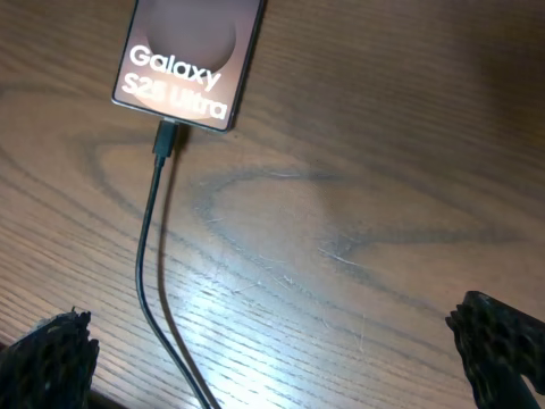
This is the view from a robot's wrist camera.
1. Say whether the arm needs to shift left or right to align with the phone at 191,35.
Left.
2. Report the distance the phone at 191,35 lies ahead of the fingertips along the gripper's heading.
20.4 cm.
